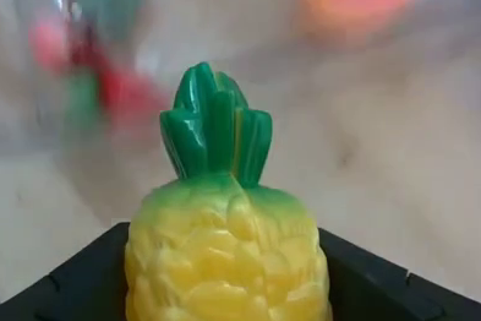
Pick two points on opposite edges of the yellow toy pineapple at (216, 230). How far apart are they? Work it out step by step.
True size ≈ 3.9 cm
Edges: (130, 234), (315, 226)
Apparent size = √((315 - 130)² + (234 - 226)²) = 185 px
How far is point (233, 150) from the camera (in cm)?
8.7
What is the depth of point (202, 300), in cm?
7.4
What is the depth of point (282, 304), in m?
0.075
